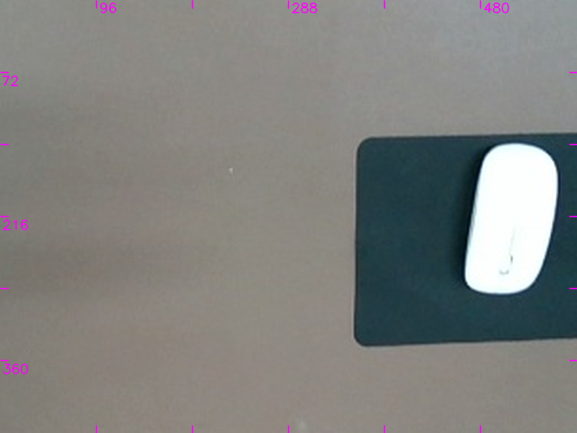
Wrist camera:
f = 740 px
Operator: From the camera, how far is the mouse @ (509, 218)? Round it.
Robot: About 53 centimeters.
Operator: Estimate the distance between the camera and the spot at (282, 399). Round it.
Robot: About 57 centimeters.
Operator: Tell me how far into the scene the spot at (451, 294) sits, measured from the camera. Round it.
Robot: About 56 centimeters.
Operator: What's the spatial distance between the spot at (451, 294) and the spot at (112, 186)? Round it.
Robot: About 27 centimeters.
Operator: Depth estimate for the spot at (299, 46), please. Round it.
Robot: About 50 centimeters.
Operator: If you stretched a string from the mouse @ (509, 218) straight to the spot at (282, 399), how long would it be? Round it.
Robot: About 22 centimeters.
